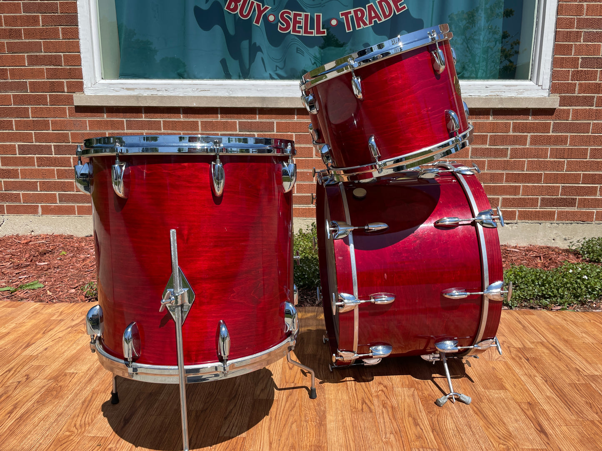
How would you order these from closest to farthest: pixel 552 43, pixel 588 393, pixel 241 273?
pixel 241 273 → pixel 588 393 → pixel 552 43

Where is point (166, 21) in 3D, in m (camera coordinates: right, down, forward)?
(-1.17, -1.78, 3.76)

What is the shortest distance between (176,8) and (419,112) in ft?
9.70

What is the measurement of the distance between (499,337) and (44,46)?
13.3 ft

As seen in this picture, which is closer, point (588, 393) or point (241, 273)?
point (241, 273)

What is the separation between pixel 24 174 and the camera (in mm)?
3814

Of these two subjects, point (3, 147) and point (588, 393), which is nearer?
point (588, 393)

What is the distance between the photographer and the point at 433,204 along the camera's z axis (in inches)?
74.9

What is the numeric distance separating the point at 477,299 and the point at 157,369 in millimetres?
1304

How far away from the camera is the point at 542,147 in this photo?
12.1ft

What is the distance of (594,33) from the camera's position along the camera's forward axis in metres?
3.50

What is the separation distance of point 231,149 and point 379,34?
9.63 ft

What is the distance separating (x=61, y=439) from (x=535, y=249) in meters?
3.68

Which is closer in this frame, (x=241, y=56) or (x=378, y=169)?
(x=378, y=169)

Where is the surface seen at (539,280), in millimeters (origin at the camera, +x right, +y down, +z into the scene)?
(1636, 375, 2953)

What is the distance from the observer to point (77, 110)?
370 centimetres

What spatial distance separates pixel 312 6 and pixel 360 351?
3044mm

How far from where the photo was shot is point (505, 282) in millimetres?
2854

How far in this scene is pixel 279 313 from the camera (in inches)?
63.3

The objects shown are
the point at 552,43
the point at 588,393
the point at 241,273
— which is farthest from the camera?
the point at 552,43

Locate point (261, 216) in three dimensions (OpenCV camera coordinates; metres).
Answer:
(-0.13, -0.03, 1.48)

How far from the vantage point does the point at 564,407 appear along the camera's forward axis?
5.87 ft

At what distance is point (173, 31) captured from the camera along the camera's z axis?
3779mm
